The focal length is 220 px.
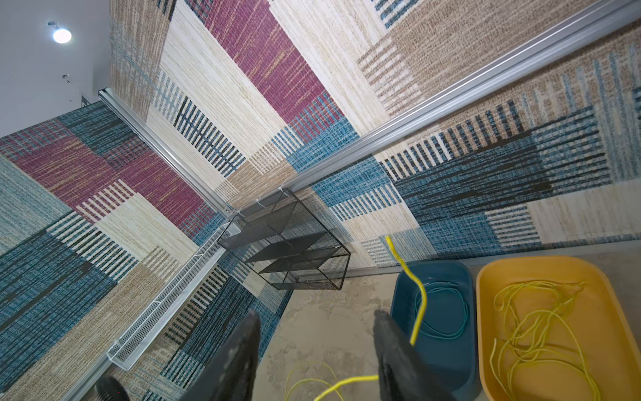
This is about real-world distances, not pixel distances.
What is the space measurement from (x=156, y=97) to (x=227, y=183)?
308mm

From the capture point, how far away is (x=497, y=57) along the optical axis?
1.079ft

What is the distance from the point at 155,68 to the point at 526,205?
2.973 ft

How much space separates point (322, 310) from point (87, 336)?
64.0 centimetres

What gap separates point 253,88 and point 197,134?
11.59 inches

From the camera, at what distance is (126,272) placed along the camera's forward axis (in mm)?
667

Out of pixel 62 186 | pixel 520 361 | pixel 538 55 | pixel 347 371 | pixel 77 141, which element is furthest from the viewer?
pixel 77 141

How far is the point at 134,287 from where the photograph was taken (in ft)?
2.204

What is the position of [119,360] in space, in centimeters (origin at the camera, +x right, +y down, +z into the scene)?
(-50.0, 38.3, 56.8)

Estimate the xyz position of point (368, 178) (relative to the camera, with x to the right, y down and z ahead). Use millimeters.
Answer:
(128, -46, 562)

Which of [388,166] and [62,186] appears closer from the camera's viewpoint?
[388,166]

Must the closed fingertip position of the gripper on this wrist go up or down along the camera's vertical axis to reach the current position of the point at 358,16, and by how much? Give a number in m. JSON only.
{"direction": "up", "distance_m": 0.320}

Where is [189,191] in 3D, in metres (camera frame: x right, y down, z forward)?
(-0.482, -0.022, 0.852)

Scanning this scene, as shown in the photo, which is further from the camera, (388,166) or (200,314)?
(200,314)

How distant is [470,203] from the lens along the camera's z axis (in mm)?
493

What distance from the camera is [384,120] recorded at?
1.485ft

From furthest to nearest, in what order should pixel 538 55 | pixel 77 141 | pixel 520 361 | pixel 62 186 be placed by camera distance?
pixel 77 141 → pixel 62 186 → pixel 520 361 → pixel 538 55

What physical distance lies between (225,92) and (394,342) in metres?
0.604

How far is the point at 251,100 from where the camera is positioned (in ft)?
1.749

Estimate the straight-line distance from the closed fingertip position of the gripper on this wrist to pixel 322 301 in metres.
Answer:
0.759

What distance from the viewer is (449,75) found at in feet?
1.198

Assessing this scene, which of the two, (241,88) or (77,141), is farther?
(77,141)

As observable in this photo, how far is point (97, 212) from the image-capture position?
660 mm

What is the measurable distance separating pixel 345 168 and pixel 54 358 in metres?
0.822

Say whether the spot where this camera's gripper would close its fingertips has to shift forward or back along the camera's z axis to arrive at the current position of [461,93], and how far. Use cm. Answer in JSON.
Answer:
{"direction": "forward", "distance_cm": 23.0}

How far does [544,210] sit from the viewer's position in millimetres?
438

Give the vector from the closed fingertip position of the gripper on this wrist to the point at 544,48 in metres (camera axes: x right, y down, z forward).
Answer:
(0.273, -0.218, 0.175)
